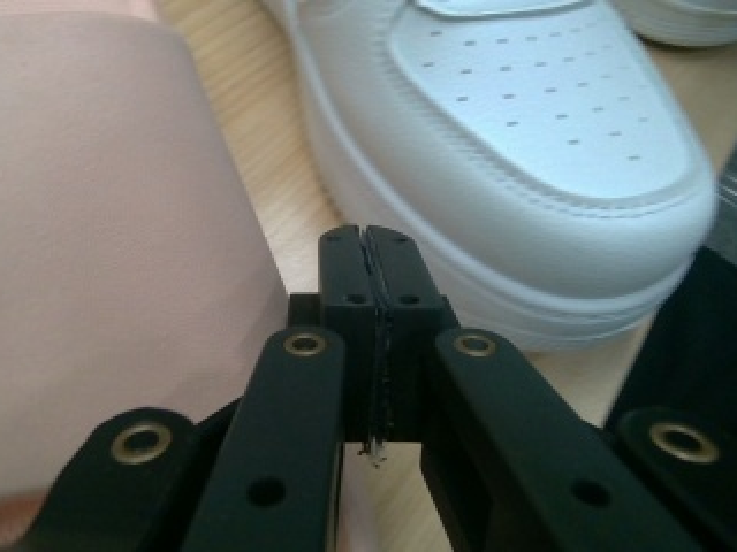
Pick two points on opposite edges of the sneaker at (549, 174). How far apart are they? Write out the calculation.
Actual span ≈ 10.4 cm
Endpoints: (323, 174), (712, 174)
Span in the image = 712 - 323 = 389 px
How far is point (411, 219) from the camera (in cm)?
13.3
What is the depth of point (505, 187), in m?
0.113
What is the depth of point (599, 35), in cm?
13.1
